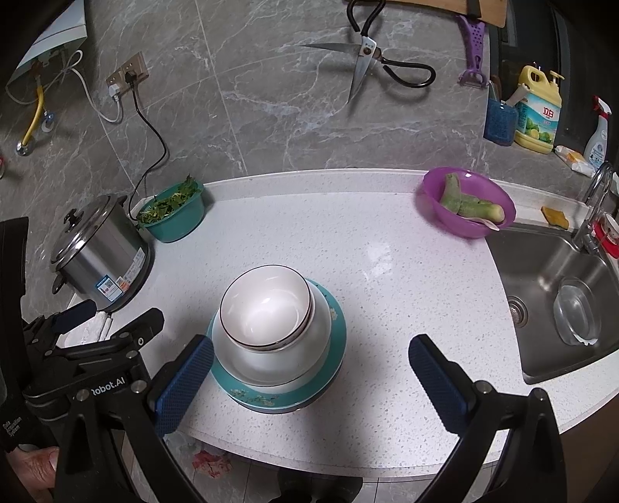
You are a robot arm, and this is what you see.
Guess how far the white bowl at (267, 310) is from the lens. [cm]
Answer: Approx. 28.1 centimeters
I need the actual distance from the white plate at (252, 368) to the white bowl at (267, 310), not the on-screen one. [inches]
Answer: Approx. 3.0 inches
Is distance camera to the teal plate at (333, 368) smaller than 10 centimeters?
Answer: No
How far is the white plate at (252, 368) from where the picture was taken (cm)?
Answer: Approx. 23.2 centimeters
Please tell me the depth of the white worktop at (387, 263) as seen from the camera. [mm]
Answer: Approx. 389 millimeters
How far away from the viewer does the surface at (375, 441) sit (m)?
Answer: Approx. 0.216 meters
